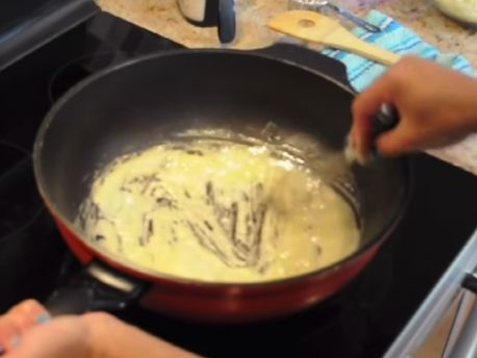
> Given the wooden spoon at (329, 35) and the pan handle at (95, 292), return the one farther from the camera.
wooden spoon
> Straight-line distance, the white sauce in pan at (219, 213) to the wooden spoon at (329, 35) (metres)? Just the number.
0.34
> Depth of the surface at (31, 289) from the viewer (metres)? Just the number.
1.12
